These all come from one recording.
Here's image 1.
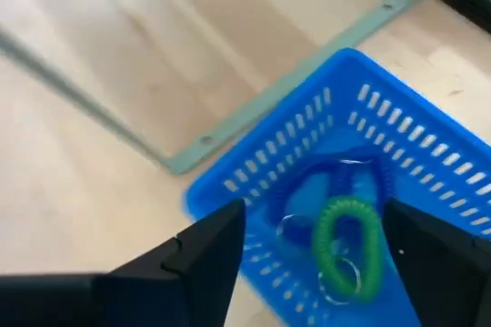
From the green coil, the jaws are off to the left as seen in the photo.
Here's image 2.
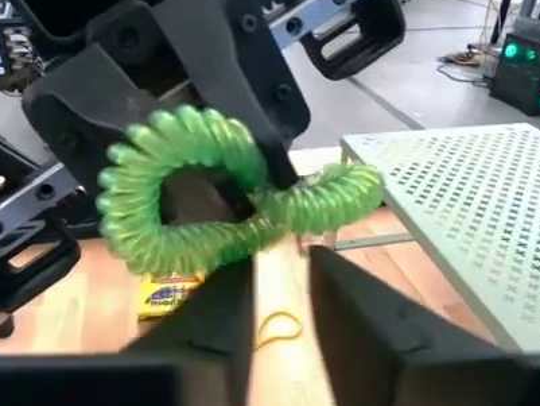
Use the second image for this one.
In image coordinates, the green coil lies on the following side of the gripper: left.
